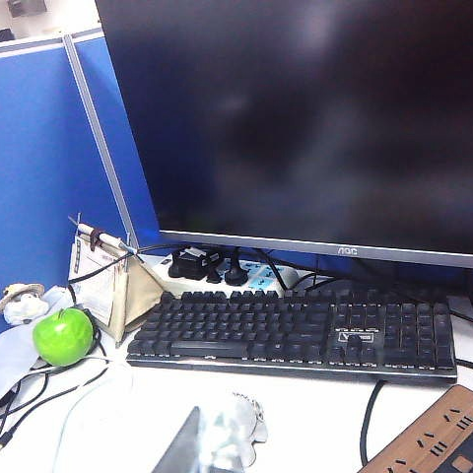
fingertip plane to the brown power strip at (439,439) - 0.197 m
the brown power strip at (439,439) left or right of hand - right
